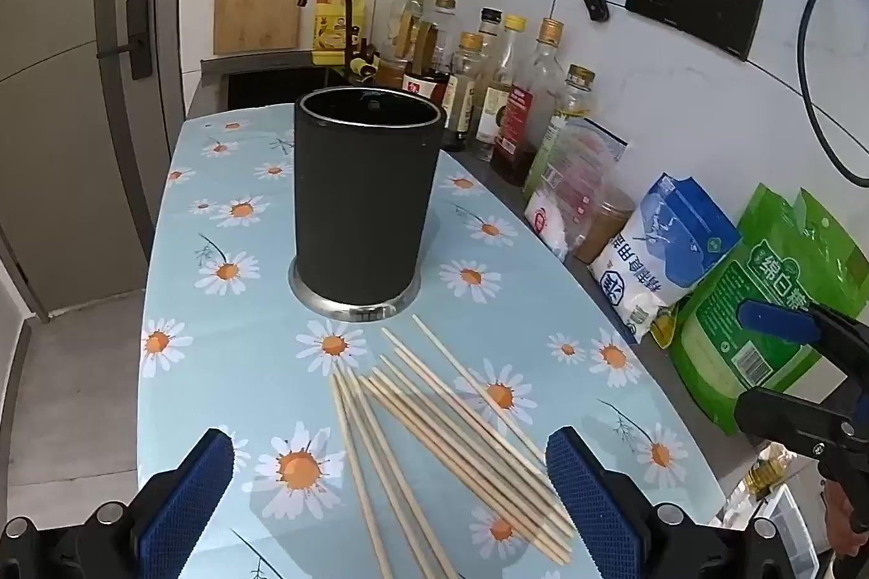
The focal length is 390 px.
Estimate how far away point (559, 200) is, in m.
0.398
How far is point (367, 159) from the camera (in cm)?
22.3
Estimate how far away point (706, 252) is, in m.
0.268
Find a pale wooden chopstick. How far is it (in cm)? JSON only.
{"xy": [336, 392], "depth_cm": 26.9}
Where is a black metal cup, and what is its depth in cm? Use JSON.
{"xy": [367, 147], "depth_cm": 21.6}
